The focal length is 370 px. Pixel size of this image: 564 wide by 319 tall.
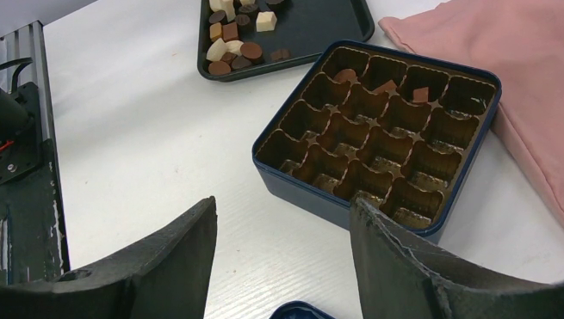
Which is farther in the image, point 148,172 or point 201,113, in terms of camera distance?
point 201,113

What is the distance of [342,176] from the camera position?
0.364 metres

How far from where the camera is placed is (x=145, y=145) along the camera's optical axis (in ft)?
1.565

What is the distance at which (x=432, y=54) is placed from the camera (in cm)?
41.4

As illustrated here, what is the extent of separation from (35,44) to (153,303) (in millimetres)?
783

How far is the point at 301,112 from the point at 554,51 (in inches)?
10.14

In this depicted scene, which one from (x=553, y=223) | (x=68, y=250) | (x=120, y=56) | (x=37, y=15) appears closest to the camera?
(x=553, y=223)

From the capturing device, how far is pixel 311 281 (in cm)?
33.1

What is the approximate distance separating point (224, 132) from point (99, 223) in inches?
6.95

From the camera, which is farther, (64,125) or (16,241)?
(64,125)

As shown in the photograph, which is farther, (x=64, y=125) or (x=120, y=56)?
(x=120, y=56)

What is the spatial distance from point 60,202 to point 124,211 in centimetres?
9.6

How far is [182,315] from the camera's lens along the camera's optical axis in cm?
9.8

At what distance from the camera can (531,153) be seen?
33.5 centimetres

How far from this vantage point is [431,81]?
37.6 centimetres

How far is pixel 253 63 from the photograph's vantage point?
1.660ft

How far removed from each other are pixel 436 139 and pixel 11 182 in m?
0.523

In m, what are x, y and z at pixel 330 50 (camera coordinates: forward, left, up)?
(0.418, -0.054, 0.123)

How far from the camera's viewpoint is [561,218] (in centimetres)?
30.4

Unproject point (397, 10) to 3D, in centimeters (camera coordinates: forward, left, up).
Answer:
(51.2, -15.9, 20.6)

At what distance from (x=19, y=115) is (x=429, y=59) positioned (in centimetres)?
53.7

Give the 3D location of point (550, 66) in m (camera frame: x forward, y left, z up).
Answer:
(0.363, -0.266, 0.092)

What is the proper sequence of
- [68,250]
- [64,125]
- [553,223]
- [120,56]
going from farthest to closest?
1. [120,56]
2. [64,125]
3. [68,250]
4. [553,223]
